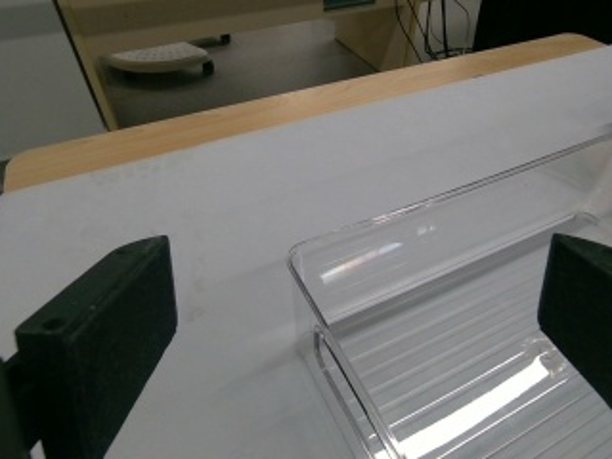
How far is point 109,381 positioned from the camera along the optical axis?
0.069m

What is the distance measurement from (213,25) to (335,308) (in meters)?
1.341

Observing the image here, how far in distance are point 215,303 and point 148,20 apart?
50.52 inches

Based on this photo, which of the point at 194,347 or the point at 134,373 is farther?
the point at 194,347

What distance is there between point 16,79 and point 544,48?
4.276 feet

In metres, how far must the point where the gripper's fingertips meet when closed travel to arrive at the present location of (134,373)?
0.059

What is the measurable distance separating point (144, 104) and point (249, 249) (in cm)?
159.2

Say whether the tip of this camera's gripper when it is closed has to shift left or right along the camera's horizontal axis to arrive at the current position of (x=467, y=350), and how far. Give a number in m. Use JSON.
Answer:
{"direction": "right", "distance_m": 0.083}

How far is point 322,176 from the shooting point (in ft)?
1.173

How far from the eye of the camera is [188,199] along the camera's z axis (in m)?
0.340

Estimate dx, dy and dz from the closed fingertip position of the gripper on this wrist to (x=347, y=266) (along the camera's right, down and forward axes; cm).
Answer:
(1.7, 1.8, 17.4)

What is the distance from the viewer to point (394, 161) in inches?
14.64

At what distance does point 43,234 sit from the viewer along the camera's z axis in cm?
31.4

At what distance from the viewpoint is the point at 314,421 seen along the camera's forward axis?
21.4cm

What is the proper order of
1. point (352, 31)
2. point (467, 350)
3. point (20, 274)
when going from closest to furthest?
point (467, 350) < point (20, 274) < point (352, 31)

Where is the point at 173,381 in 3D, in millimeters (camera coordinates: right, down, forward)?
(-74, 84, 231)

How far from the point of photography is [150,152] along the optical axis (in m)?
0.414

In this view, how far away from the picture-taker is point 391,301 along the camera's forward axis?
26.6cm

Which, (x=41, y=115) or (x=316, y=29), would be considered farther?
(x=316, y=29)

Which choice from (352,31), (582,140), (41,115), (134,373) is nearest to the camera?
(134,373)

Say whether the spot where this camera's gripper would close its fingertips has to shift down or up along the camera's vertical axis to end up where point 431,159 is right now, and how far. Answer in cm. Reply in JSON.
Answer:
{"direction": "up", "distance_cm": 7.0}

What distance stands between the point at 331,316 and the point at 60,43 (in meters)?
1.269

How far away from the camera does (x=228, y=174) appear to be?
0.363 metres

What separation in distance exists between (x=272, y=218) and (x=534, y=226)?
19.9cm

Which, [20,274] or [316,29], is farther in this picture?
[316,29]

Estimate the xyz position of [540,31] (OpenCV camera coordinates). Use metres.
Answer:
(0.706, -0.596, 1.227)

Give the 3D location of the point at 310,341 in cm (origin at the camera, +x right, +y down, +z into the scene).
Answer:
(0.3, 6.6, 24.6)
